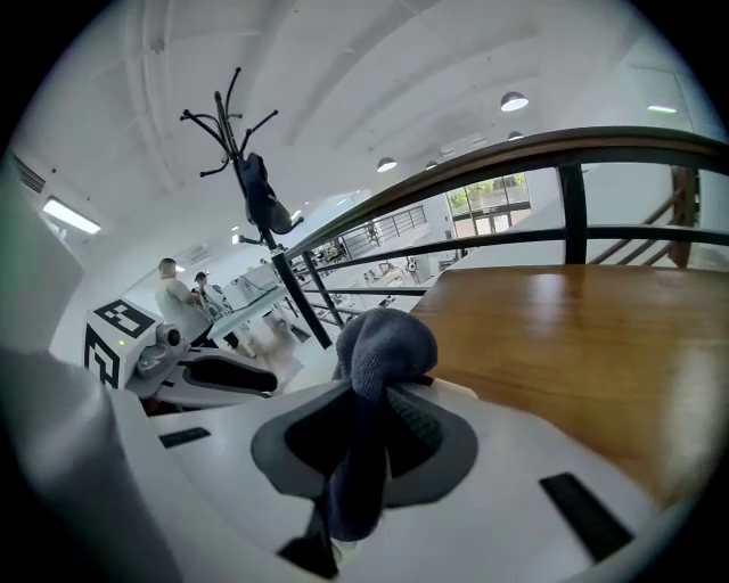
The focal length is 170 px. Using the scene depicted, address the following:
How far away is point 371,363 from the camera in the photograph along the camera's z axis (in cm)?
9.6

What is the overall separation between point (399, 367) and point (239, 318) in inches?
67.01

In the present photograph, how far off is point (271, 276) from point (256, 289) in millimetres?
321

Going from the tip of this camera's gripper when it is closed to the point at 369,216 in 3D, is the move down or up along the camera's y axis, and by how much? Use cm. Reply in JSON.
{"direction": "up", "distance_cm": 34.5}

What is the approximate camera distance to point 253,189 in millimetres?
436

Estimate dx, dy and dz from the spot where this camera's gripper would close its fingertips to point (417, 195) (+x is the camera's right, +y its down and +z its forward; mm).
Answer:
(154, -340, 342)

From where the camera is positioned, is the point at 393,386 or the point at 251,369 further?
the point at 251,369

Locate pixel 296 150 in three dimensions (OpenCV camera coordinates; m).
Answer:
(-1.981, -4.071, 3.857)

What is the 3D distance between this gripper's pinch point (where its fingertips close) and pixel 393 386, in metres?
0.03

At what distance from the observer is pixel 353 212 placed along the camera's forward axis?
0.65 meters

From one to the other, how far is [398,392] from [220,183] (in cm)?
553.7

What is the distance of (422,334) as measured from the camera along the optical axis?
0.11 metres

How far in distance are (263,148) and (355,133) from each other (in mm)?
2904

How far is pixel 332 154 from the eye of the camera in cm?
450.6

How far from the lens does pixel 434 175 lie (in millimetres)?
379

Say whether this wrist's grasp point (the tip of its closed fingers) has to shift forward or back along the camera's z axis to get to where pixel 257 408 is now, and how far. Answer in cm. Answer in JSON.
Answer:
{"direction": "back", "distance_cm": 4.6}

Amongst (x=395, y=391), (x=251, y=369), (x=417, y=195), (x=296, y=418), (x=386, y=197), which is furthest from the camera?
(x=386, y=197)

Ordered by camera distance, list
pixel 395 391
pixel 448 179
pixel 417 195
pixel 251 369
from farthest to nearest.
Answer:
pixel 417 195, pixel 448 179, pixel 251 369, pixel 395 391

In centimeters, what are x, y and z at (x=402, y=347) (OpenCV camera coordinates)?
(2.2, 3.2, 10.0)

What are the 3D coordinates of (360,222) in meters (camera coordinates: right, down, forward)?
(-0.025, -0.292, 0.669)

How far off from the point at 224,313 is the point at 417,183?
2.10 m

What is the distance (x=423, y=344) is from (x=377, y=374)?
3.4 centimetres

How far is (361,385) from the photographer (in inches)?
3.67

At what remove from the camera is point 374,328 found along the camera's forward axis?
4.26 inches

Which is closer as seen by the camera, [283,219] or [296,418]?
[296,418]

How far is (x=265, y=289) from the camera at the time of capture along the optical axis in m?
1.63
